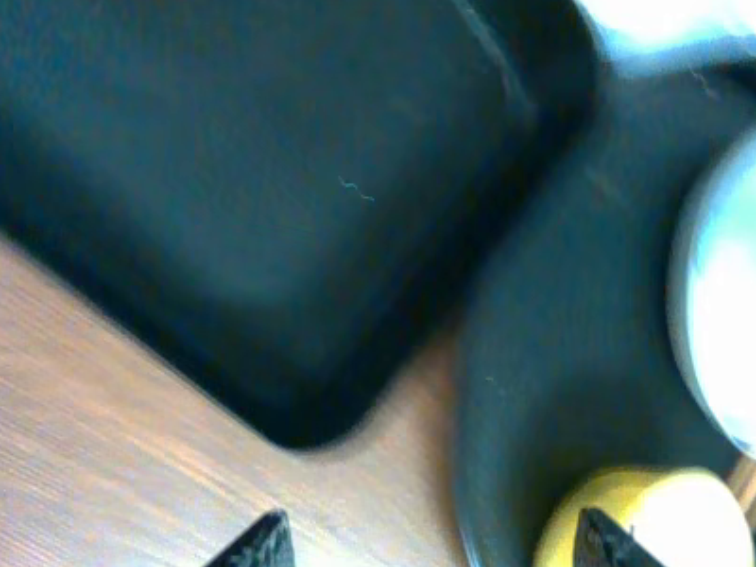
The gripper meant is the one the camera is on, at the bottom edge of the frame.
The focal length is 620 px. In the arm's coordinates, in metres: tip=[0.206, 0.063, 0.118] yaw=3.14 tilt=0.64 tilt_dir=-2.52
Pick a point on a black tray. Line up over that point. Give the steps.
Black tray: at (257, 152)
Where the gripper would land: (233, 387)
Error right in the image: about 0.009 m
Error up in the image: about 0.079 m
Image right, in the arm's axes = (cos(yaw), sin(yaw)) = (cos(3.14), sin(3.14)) = (-1.000, 0.002)
Image up, in the arm's axes = (-sin(yaw), cos(yaw)) = (-0.002, -1.000)
Move = error right * image right + error up * image up = 0.009 * (-1.000, 0.002) + 0.079 * (-0.002, -1.000) = (-0.009, -0.079) m
Target = tip + move = (0.206, 0.063) + (-0.009, -0.079) = (0.197, -0.016) m
Length of the move = sqrt((-0.009)^2 + (-0.079)^2) = 0.080 m
Lined up before moving (within 0.02 m)? 0.080 >= 0.02, so no
